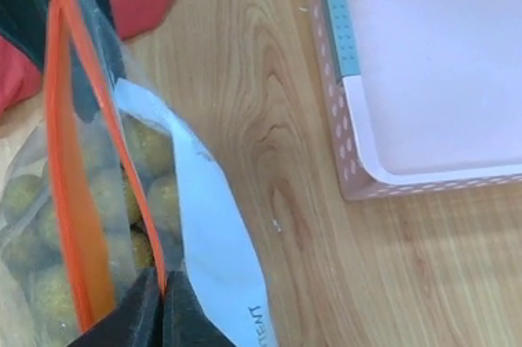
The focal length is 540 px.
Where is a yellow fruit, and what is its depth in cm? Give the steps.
Location: (161, 196)
Opposite edges: (161, 177), (165, 229)
Size in the image = √((165 - 161)² + (229 - 177)²) = 52 px
Real size ≈ 1.5 cm
Distance from the camera = focal length × real size / size in the image = 540 × 1.5 / 52 = 15.6 cm
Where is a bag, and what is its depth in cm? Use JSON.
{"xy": [116, 193], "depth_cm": 14.4}
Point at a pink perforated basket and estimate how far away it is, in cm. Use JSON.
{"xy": [453, 90], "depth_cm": 38.7}
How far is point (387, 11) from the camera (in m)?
0.397
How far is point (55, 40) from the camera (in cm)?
13.1
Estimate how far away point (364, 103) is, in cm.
29.7
